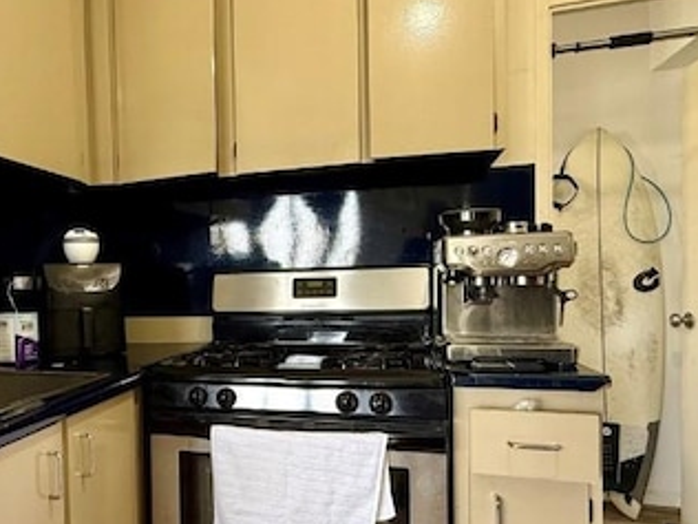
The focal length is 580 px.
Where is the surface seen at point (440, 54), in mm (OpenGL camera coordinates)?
(236, 603, -1860)

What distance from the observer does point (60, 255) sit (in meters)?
2.09

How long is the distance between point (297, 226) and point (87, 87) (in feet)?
2.90

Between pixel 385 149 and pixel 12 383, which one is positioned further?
pixel 385 149

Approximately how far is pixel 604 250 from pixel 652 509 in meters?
1.30

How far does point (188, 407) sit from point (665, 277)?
268 centimetres

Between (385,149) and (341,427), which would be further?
(385,149)

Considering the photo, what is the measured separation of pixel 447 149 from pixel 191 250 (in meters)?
0.97

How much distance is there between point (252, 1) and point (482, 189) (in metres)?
0.98

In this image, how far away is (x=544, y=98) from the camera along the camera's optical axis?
2.06 metres

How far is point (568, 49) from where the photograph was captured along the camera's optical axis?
2.26 meters

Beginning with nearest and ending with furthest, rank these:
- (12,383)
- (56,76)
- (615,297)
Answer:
1. (12,383)
2. (56,76)
3. (615,297)

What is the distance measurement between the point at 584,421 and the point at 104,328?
1.33 meters

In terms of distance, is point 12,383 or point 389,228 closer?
point 12,383

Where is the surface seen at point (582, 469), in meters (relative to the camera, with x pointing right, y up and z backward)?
(0.51, -0.49, -1.49)

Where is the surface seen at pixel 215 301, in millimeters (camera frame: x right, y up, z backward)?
(-507, -150, -2089)

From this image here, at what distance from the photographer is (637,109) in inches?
136

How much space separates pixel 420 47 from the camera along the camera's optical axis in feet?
6.09

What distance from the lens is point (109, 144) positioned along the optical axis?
75.1 inches

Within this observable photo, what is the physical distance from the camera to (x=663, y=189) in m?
3.40

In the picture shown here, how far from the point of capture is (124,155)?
6.28 feet

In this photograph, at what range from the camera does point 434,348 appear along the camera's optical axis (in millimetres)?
1901

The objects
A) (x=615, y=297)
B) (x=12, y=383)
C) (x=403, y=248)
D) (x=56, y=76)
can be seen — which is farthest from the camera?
(x=615, y=297)
